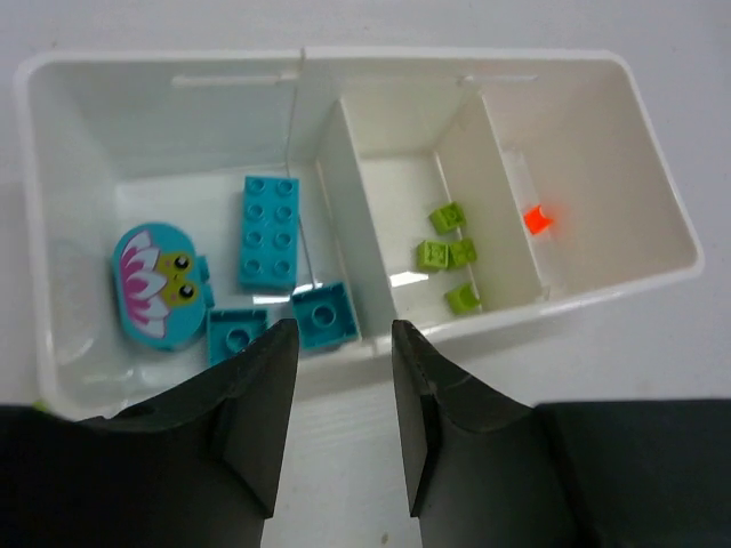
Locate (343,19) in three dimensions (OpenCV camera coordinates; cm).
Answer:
(-1.9, -19.5, 33.2)

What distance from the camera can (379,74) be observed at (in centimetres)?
22.5

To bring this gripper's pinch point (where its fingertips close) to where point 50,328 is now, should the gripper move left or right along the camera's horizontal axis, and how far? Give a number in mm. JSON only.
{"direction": "left", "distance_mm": 100}

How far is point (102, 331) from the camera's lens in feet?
0.64

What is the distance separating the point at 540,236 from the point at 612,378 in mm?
115

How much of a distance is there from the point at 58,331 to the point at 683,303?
0.42 m

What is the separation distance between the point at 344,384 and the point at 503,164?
0.16 metres

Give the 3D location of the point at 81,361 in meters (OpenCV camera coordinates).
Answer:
(-0.107, 0.030, 0.165)

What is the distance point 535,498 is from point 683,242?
27.1 centimetres

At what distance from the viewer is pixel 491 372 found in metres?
0.29

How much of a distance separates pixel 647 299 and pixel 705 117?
0.22 metres

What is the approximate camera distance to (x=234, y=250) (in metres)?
0.26

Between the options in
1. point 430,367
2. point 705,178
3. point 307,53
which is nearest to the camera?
point 430,367

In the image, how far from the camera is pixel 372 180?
29.9 cm

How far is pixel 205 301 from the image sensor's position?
0.22 m

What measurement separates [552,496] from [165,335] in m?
0.21

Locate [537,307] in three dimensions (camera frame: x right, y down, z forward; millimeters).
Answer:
(77, 12, 203)

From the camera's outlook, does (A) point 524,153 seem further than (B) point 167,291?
Yes

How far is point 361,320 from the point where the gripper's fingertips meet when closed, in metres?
0.11

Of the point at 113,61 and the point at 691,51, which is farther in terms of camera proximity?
the point at 691,51

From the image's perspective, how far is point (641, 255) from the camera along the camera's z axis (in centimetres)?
27.1

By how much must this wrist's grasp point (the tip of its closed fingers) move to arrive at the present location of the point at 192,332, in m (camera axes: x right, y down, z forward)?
(-0.079, 0.009, 0.065)

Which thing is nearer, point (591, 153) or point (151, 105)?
point (151, 105)

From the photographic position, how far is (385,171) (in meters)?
0.30

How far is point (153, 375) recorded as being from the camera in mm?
233

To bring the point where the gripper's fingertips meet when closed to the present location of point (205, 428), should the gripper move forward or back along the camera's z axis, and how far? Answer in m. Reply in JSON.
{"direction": "back", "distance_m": 0.086}

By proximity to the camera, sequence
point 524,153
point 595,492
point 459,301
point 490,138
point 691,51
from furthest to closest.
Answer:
1. point 691,51
2. point 524,153
3. point 459,301
4. point 490,138
5. point 595,492
